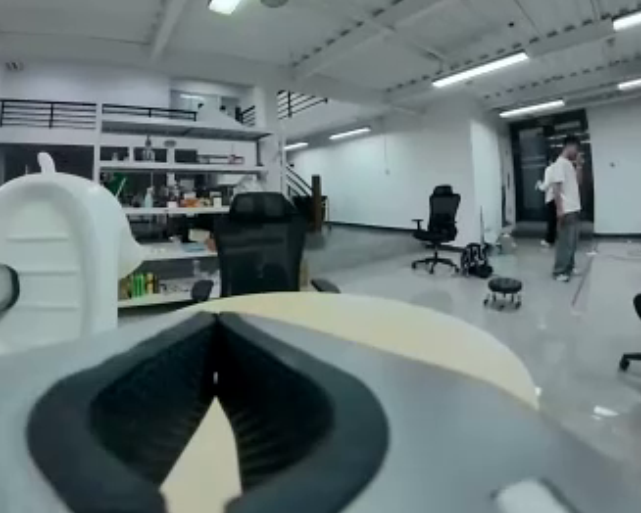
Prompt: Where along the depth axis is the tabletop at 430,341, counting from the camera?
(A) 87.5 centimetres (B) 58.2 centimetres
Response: (A) 87.5 centimetres

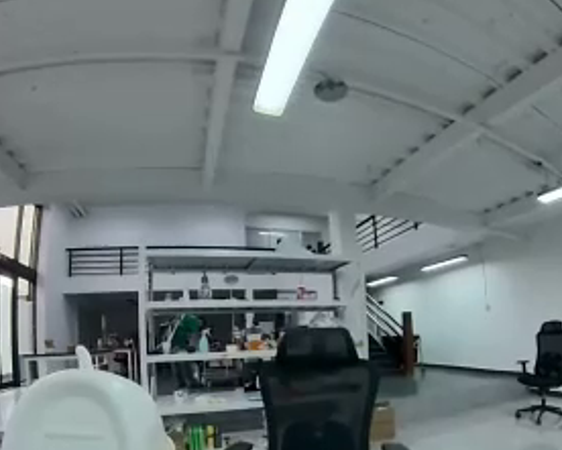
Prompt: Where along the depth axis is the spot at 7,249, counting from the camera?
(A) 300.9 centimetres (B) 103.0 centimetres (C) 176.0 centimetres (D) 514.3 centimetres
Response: (D) 514.3 centimetres

